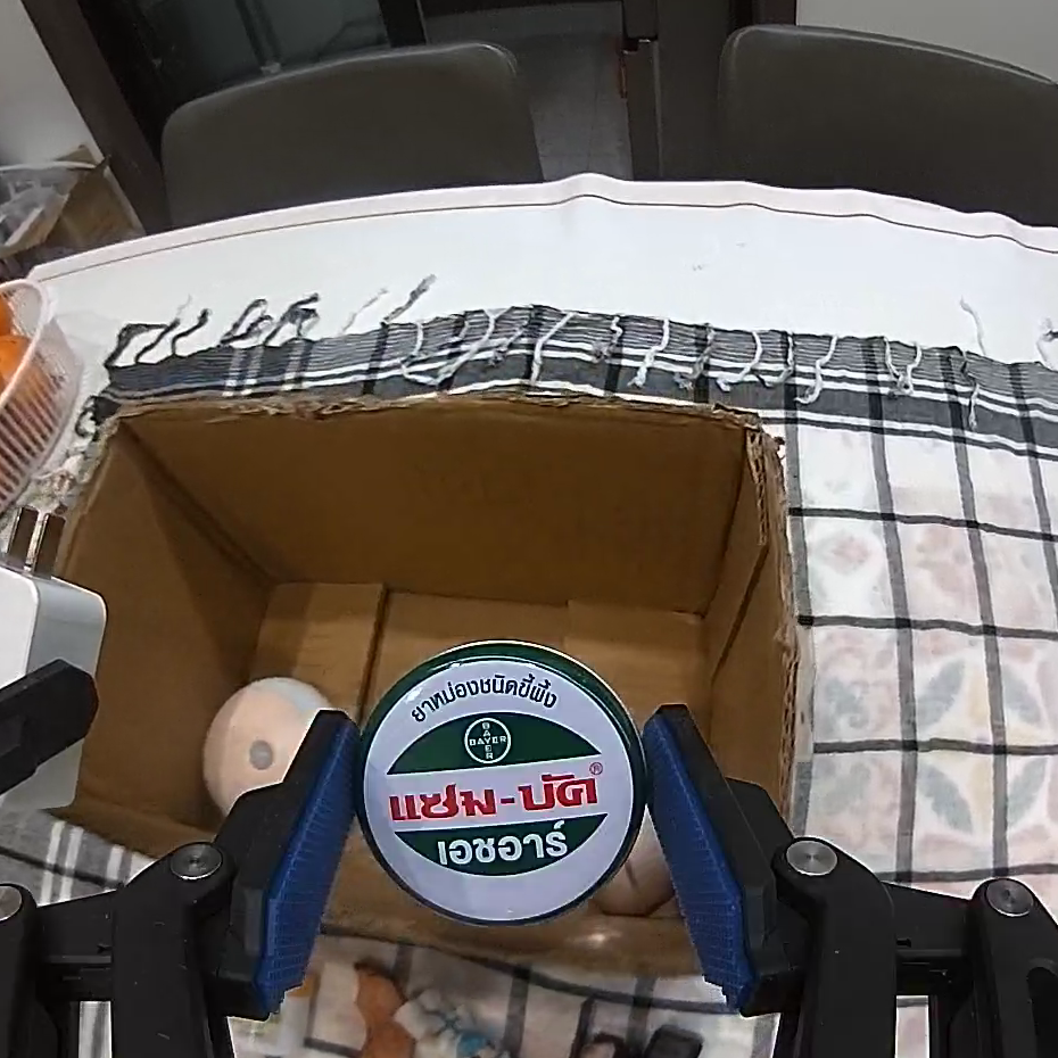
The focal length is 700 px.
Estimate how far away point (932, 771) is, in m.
0.26
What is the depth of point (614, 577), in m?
0.29
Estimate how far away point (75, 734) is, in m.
0.12
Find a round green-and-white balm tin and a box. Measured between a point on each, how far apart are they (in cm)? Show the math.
Round green-and-white balm tin: at (503, 769), depth: about 10.6 cm
Box: at (327, 544), depth: about 30.5 cm
Difference in the image plane: about 8.5 cm
Depth difference = 30.5 - 10.6 = 19.9 cm
Distance = sqrt(difference in the image plane^2 + depth difference^2) = sqrt(8.5^2 + 19.9^2) = 21.6 cm
